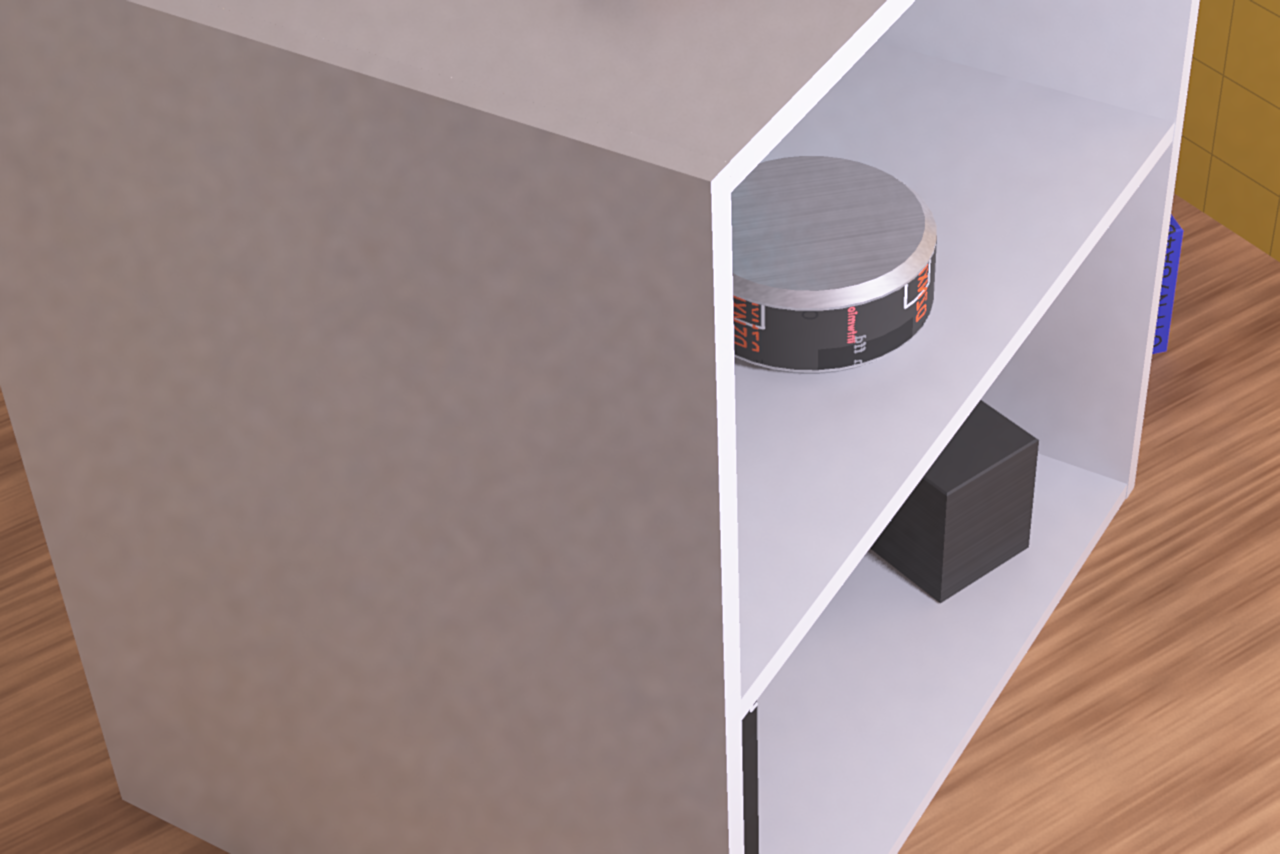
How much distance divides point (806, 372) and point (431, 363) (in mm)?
176

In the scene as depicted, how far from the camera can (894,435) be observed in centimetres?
74.0

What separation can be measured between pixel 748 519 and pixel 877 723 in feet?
0.683

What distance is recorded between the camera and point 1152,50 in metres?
0.855

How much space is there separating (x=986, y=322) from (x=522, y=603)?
8.21 inches

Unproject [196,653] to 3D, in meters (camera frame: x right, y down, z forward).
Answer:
(-0.153, 0.078, 0.791)

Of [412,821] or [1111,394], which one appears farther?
[1111,394]

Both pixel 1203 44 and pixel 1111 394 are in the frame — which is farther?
pixel 1203 44

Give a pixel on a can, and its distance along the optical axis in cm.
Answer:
(828, 264), 75.3 cm

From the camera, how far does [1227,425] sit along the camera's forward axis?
40.51 inches

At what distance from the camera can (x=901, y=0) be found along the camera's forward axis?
59.5 cm

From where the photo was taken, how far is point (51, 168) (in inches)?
26.19

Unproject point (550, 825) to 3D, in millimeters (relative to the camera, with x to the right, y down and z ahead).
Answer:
(-29, 128, 734)

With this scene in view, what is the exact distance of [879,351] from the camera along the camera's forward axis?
2.496ft

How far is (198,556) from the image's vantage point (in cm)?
75.2

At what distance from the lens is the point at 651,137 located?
54.4 cm

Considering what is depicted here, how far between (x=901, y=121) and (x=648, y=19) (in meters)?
0.308

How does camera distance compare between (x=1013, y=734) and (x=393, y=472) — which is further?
(x=1013, y=734)
